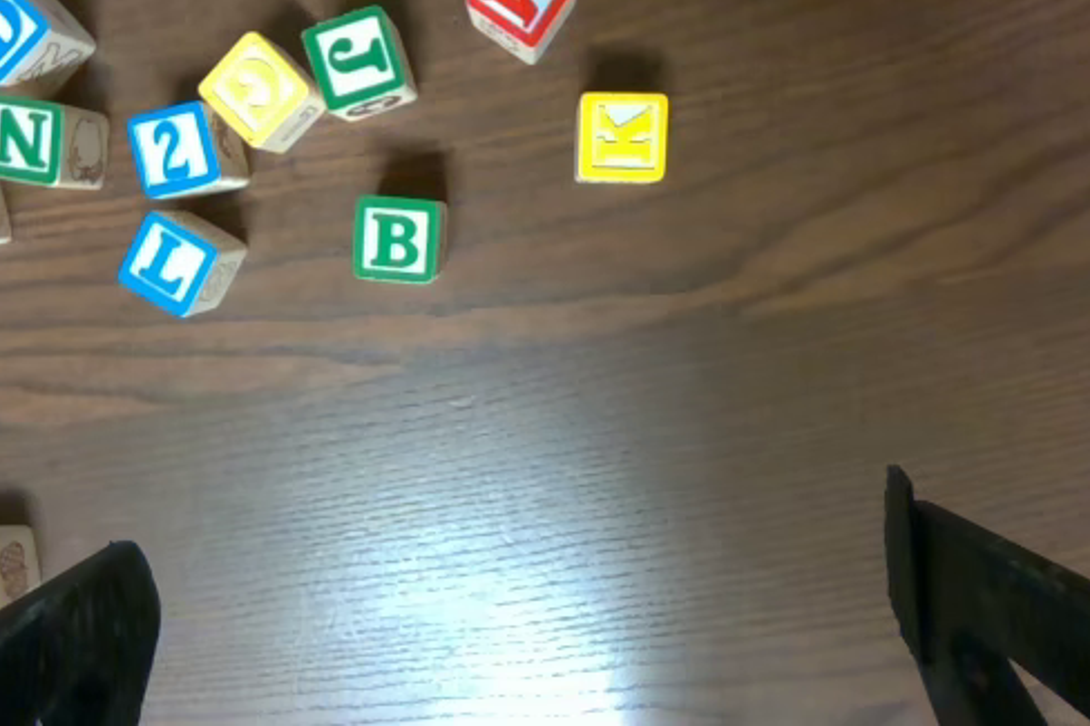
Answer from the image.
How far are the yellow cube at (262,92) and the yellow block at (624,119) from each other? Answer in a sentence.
They're about 129 millimeters apart.
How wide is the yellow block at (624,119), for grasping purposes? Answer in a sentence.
I'd put it at 31 millimeters.
